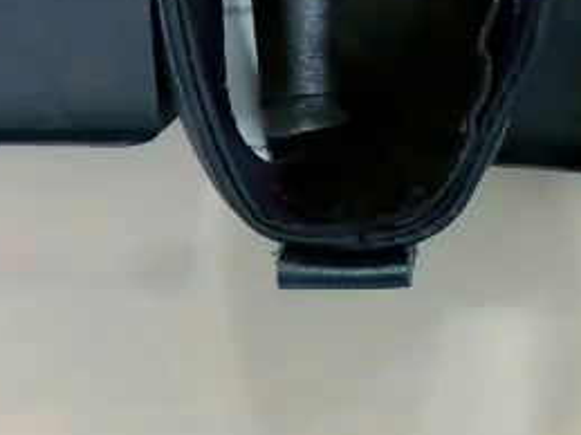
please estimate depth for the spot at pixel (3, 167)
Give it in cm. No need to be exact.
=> 30 centimetres.
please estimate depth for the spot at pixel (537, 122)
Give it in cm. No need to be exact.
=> 22 centimetres.
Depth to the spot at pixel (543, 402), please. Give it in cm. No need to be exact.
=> 30 centimetres.
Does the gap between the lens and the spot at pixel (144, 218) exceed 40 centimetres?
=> No.
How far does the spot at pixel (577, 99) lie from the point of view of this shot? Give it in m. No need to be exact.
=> 0.21 metres.
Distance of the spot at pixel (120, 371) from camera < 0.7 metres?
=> Yes.
